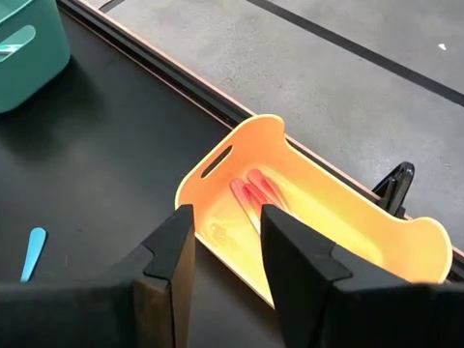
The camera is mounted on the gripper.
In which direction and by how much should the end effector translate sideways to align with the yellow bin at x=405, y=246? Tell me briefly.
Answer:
Best guess: 17.5cm to the right.
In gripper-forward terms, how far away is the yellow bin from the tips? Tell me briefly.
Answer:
About 14.1cm.
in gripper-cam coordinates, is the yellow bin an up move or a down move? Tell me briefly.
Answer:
The answer is down.
